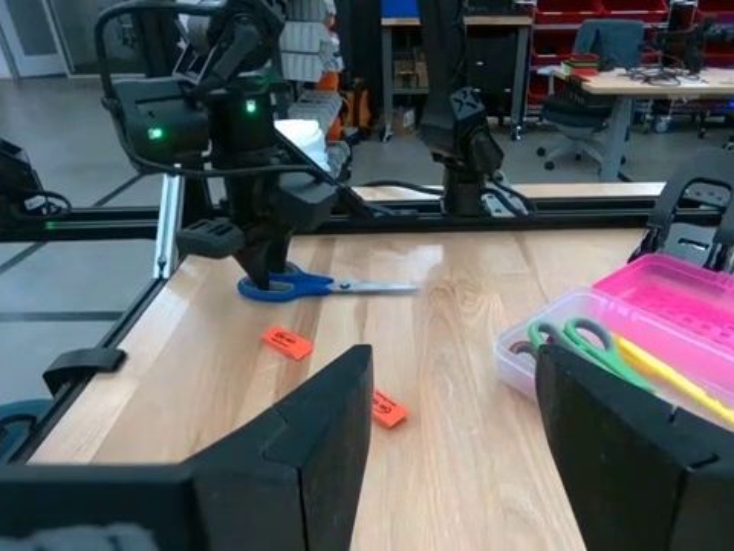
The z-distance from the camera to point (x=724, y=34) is 3.2 m.
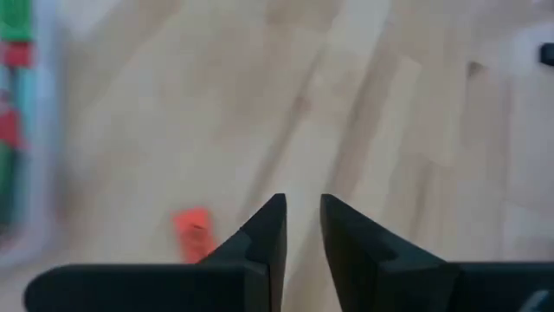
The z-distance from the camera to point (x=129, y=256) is 0.2 m.
